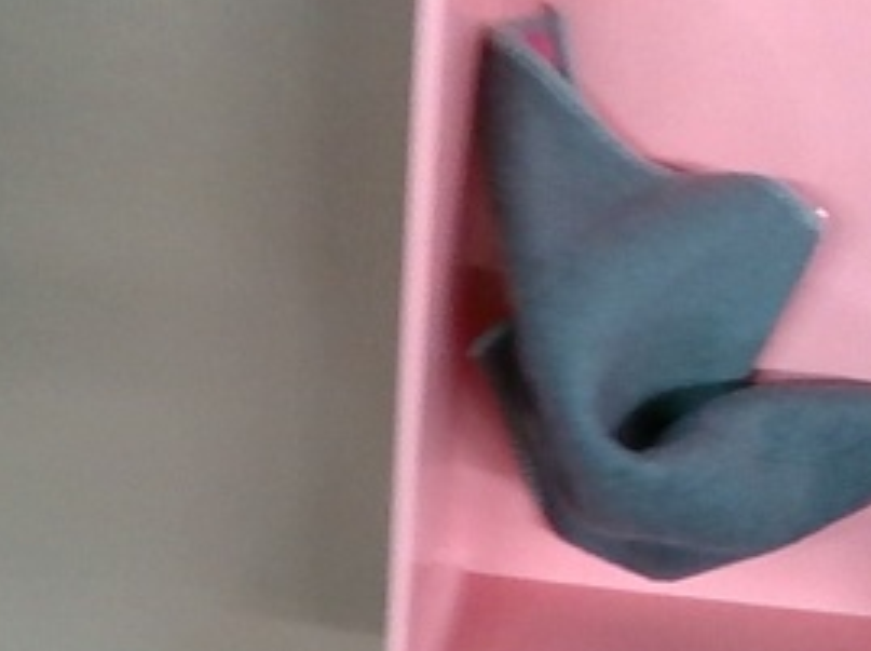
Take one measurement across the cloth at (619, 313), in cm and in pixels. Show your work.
Actual span ≈ 11.6 cm
Endpoints: (500, 398), (794, 191)
Apparent span = √((794 − 500)² + (398 − 191)²) = 360 px
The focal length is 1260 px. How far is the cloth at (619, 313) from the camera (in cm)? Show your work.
Depth = focal length × actual span / apparent span = 1260 × 11.6 / 360 = 40.6 cm
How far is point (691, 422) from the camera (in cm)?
39.7
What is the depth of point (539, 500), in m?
0.461
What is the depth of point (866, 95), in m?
0.388
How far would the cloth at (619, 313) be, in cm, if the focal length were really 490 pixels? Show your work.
Depth = focal length × actual span / apparent span = 490 × 11.6 / 360 = 15.8 cm
